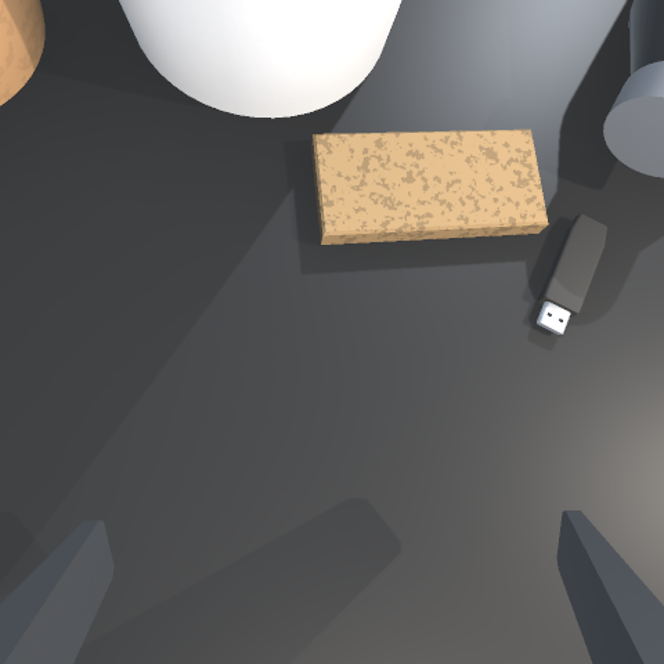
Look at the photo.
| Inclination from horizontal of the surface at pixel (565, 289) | 0 deg |
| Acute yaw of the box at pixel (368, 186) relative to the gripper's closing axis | 5 deg |
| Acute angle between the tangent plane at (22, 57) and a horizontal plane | 82 deg |
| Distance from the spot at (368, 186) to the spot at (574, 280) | 6 centimetres |
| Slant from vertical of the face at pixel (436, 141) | 90 deg |
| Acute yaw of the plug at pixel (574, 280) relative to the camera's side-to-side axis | 64 deg |
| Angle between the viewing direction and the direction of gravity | 14 deg |
